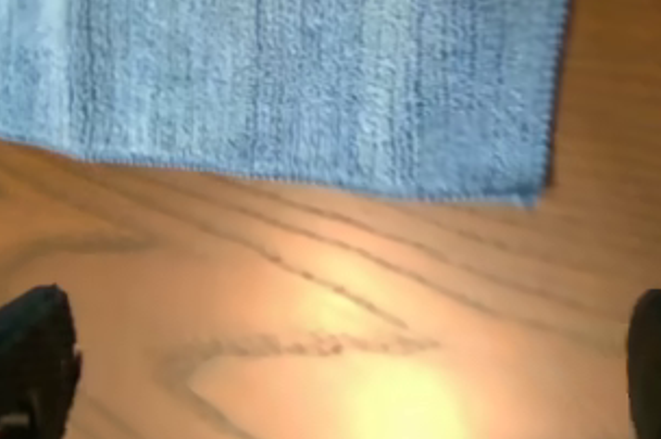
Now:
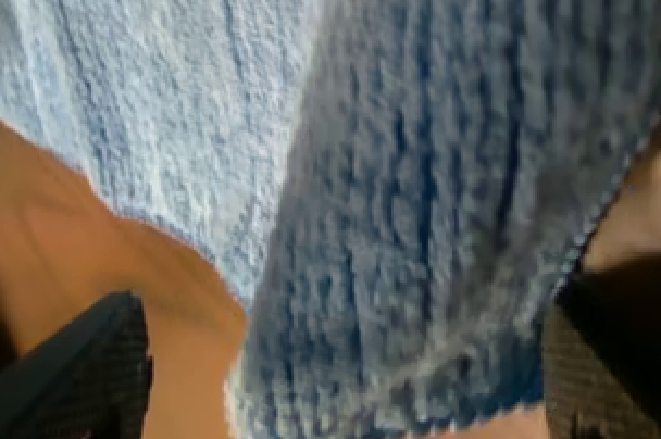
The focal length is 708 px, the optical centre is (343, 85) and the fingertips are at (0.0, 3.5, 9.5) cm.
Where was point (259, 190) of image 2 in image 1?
[263, 104]
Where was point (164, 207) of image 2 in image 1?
[144, 144]
